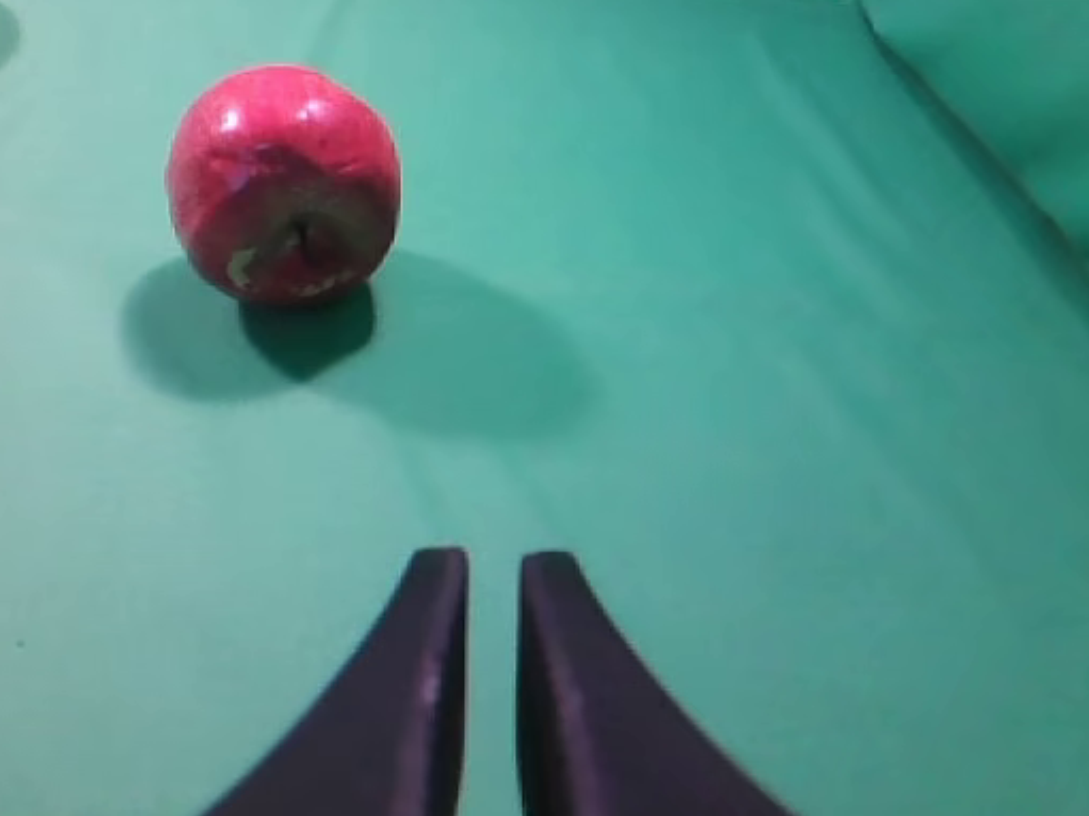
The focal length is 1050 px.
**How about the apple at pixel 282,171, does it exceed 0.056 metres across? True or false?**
True

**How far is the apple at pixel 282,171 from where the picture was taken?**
The depth is 0.324 metres.

